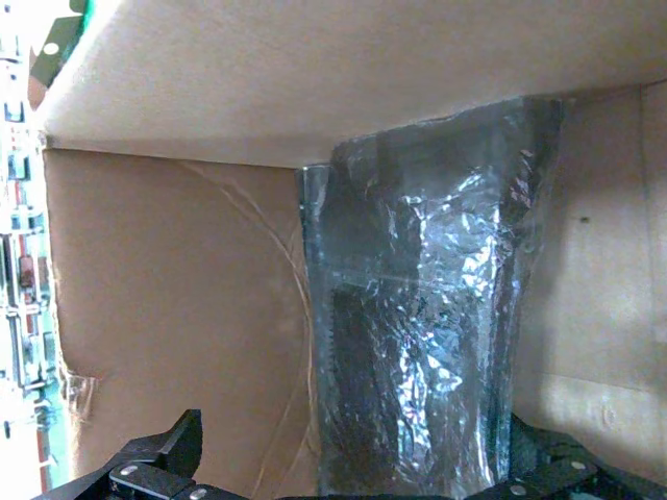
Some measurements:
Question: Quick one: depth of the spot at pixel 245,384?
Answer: about 238 millimetres

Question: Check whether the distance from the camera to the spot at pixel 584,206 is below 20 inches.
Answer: yes

